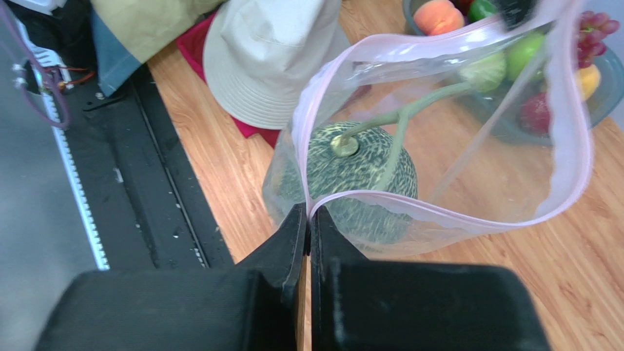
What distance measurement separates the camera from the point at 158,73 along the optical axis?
0.54 meters

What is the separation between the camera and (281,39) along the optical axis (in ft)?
1.27

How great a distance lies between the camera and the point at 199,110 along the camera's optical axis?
0.52m

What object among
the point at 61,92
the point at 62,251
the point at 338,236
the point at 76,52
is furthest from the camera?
the point at 61,92

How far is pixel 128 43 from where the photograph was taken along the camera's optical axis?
1.560 ft

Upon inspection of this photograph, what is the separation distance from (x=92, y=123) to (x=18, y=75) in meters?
0.15

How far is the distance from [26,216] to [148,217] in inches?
6.80

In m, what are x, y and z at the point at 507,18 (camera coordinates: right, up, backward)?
(0.103, 0.081, -0.161)

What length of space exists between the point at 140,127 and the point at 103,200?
0.411ft

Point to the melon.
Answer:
(351,176)

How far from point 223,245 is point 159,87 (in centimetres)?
28.8

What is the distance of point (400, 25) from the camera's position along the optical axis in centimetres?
59.6

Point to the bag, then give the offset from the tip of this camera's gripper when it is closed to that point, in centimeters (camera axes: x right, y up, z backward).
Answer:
(468, 146), offset (27.3, 6.4, -38.2)

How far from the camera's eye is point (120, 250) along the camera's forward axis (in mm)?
445

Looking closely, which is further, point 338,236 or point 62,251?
point 62,251

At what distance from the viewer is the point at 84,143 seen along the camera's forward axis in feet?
1.60

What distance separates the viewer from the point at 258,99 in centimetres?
46.5

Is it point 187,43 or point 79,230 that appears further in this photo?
point 187,43

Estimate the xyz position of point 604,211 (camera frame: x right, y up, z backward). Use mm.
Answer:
(490, -61, -514)

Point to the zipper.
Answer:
(410, 201)
